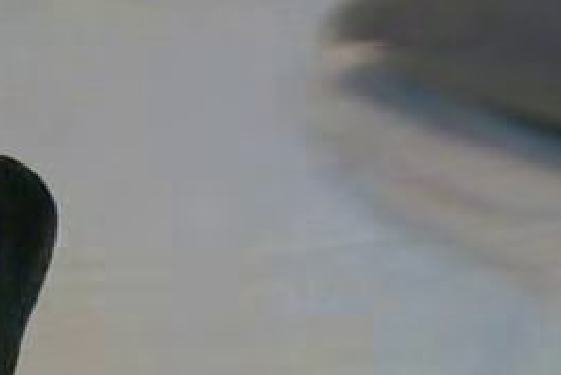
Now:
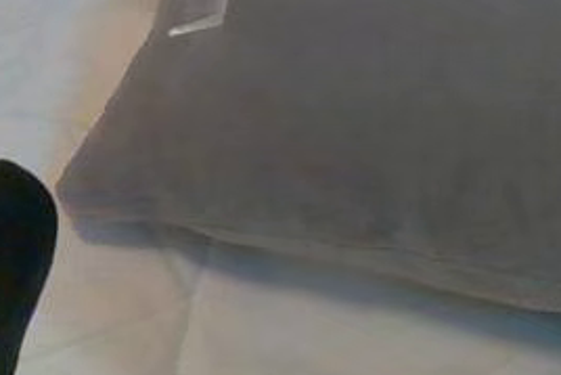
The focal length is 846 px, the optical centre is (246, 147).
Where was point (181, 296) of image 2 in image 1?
[373, 119]
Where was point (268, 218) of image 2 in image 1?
[444, 48]
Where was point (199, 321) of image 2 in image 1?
[381, 134]
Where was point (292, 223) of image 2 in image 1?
[458, 52]
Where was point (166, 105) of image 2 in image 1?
out of view
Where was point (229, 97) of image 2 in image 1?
out of view
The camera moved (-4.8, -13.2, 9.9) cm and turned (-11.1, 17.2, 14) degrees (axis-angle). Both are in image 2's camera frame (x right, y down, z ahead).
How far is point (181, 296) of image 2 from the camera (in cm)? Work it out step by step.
Same point in image 1: (373, 119)
Lens distortion: small
Corrected for the turn = (373, 119) rotated by (11.1, -17.2, -14) degrees = (87, -47)
Shift in y = -47 − 296 = -343 px
Pixels from centre = -47 − 147 = -194 px
Depth = (focal length × move down − pixels from centre × move ahead) / shift = (846 × (-13.2) − (-194) × 9.9) / (-343) = (-11167.2 − (-1920.6)) / (-343) = -9246.6 / (-343) = 27.0 cm
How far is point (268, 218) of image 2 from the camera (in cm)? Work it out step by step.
Same point in image 1: (444, 48)
Lens distortion: small
Corrected for the turn = (444, 48) rotated by (11.1, -17.2, -14) degrees = (140, -136)
Shift in y = -136 − 218 = -354 px
Pixels from centre = -136 − 147 = -283 px
Depth = (focal length × move down − pixels from centre × move ahead) / shift = (846 × (-13.2) − (-283) × 9.9) / (-354) = (-11167.2 − (-2801.7)) / (-354) = -8365.5 / (-354) = 23.6 cm
